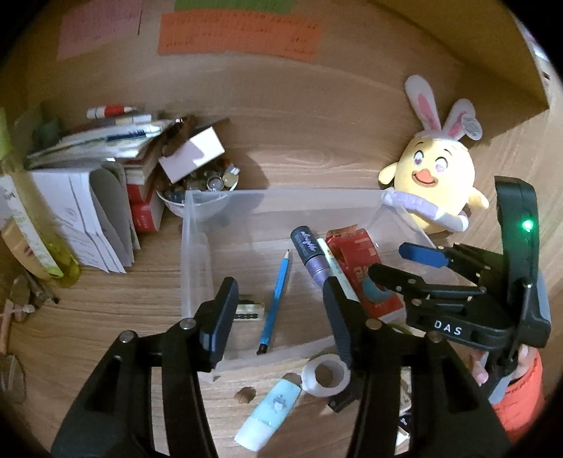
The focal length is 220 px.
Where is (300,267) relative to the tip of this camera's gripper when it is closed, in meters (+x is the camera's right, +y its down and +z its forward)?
(0.023, 0.012, 0.121)

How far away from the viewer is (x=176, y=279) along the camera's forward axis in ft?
0.693

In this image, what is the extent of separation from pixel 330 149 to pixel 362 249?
0.180 m

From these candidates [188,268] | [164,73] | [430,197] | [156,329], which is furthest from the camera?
[430,197]

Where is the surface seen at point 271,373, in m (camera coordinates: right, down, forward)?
(-0.009, 0.128, 0.160)

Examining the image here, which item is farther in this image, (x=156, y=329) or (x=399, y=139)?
(x=399, y=139)

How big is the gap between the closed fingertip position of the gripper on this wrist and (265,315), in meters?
0.089

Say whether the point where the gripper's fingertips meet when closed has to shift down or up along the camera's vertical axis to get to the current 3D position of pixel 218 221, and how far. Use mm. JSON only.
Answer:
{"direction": "up", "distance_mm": 42}

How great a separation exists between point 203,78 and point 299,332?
0.317 metres

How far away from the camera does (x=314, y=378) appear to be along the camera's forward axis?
14.1cm

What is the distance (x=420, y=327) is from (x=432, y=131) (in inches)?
13.34

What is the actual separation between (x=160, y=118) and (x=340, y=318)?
30.4 cm

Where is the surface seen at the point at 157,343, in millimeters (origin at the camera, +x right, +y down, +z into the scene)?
(-50, 47, 68)

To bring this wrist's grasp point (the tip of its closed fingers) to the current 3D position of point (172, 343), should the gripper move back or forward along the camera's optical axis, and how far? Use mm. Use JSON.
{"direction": "back", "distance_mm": 68}

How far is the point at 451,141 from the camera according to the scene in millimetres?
255

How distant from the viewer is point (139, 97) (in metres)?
0.202

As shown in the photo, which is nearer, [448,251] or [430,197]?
[448,251]

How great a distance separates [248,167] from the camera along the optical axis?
0.326m

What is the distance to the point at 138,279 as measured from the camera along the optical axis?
199 mm

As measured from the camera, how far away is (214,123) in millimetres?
264

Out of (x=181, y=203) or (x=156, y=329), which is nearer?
(x=156, y=329)

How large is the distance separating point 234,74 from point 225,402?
356 mm

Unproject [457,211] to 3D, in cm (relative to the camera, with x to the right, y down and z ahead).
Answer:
(29.2, -2.7, 26.9)

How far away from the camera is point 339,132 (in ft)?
1.051

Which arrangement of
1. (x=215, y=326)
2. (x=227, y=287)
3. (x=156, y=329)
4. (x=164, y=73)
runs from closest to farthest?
(x=215, y=326)
(x=227, y=287)
(x=156, y=329)
(x=164, y=73)

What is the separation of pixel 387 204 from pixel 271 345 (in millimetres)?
232

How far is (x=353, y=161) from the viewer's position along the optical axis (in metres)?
0.366
